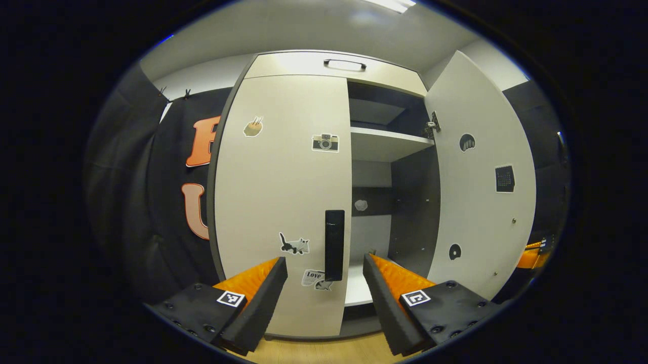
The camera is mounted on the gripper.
**Question:** How far away from the viewer does the spot at pixel (202, 92) sit?
**Answer:** 26.2 in

**Question:** What's the 3D distance the spot at pixel (202, 92) to the spot at pixel (244, 202)?
**Answer:** 41.6 in

**Question:** From the camera, how far is the spot at pixel (382, 127)?
**Answer:** 23.9 in

